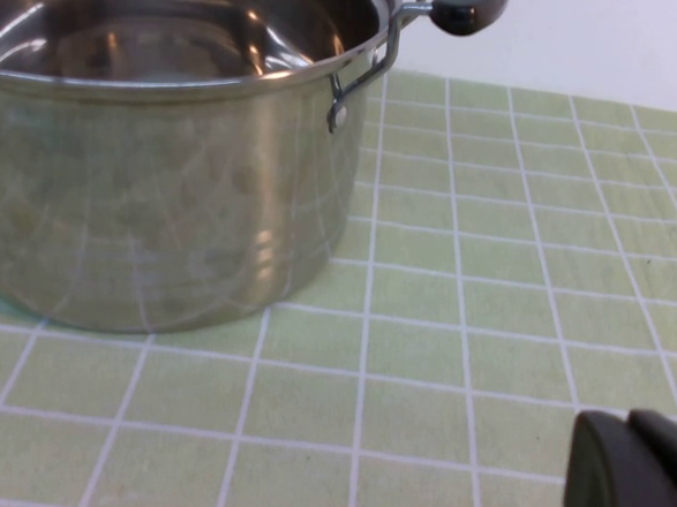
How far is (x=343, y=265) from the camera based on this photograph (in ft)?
1.275

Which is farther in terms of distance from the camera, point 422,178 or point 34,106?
point 422,178

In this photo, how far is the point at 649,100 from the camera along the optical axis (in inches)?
23.20

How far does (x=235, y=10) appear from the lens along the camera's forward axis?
430 millimetres

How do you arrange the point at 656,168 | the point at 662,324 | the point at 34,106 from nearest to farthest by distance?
the point at 34,106, the point at 662,324, the point at 656,168

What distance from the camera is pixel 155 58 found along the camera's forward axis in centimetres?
44.2

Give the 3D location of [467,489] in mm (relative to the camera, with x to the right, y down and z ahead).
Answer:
(54, 98, 286)

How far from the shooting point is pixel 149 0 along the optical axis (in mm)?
427

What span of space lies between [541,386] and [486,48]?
33.8cm

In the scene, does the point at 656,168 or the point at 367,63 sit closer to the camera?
the point at 367,63

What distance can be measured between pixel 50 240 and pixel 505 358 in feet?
0.718

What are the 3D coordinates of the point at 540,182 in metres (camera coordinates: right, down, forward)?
(0.139, -0.049, 0.479)

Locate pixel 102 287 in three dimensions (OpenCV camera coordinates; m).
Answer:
(-0.105, 0.015, 0.309)

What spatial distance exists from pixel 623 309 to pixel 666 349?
0.105ft

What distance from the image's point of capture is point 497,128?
1.751 feet

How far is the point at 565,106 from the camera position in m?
0.574

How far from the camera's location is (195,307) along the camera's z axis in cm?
32.7

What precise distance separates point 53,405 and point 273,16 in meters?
0.257

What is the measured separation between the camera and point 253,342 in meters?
0.336

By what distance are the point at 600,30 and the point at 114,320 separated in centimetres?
44.1

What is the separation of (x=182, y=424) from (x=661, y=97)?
0.489m

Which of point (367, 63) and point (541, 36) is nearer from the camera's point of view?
point (367, 63)

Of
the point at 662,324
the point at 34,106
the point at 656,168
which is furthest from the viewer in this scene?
the point at 656,168
